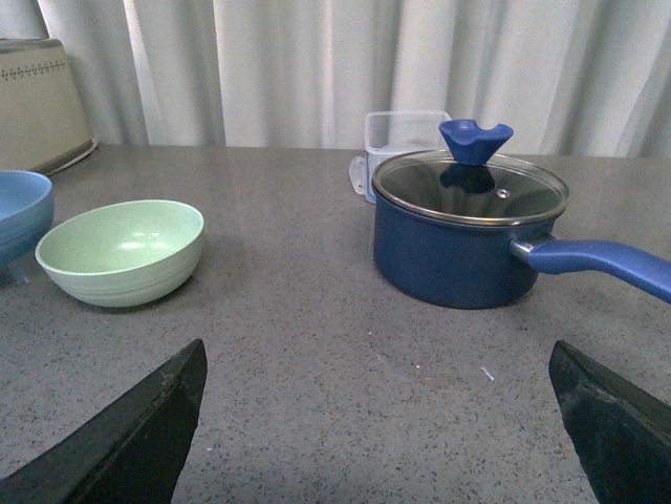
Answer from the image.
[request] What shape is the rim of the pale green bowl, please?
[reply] The rim of the pale green bowl is round.
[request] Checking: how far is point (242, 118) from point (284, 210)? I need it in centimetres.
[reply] Best guess: 30.5 cm.
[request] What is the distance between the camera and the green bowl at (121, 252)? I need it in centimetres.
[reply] The depth is 41.4 cm.
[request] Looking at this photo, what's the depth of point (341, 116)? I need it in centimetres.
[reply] Maybe 73.5 cm.
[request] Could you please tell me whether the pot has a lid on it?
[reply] Yes, it does.
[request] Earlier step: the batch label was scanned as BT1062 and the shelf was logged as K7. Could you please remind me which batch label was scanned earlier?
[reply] The batch label scanned earlier was BT1062.
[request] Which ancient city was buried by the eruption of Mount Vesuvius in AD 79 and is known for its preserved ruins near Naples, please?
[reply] Pompeii.
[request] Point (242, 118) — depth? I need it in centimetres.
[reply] 75.5 cm or so.
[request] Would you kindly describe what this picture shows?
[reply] A speckled grey surface holds a dark blue pot with a lid and a blue handle, a pale green bowl, a blue item at the left edge, a clear container and a beige object, with a pale curtain behind and dark gripper fingers in front.
